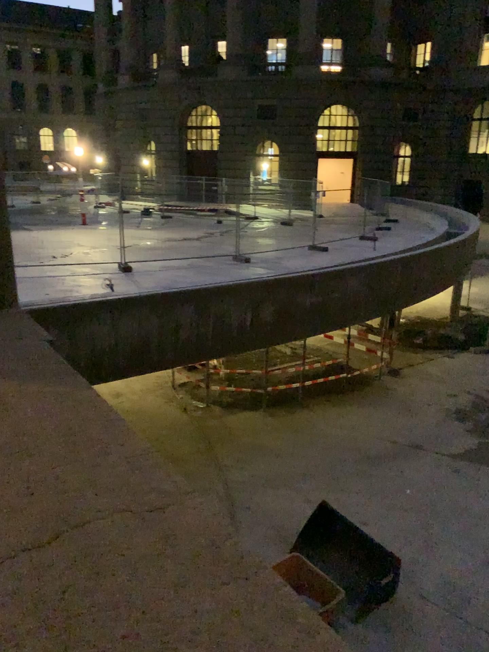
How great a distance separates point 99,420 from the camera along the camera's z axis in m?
1.05

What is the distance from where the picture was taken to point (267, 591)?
25.4 inches

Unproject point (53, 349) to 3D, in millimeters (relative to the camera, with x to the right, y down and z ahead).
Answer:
(-514, 81, 1461)

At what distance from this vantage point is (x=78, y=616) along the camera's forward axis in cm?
60

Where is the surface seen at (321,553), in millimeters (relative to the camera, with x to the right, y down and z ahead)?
(101, 305, 704)

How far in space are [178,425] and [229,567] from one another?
0.47m

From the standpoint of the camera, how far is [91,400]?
1140 mm

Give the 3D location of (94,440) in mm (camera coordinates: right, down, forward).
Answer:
(-266, 217, 964)

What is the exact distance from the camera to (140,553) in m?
0.69

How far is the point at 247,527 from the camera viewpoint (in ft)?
2.52

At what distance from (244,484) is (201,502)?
12 cm

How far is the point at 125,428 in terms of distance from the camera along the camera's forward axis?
1034 millimetres

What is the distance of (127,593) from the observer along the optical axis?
0.62 metres

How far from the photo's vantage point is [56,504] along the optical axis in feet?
2.57
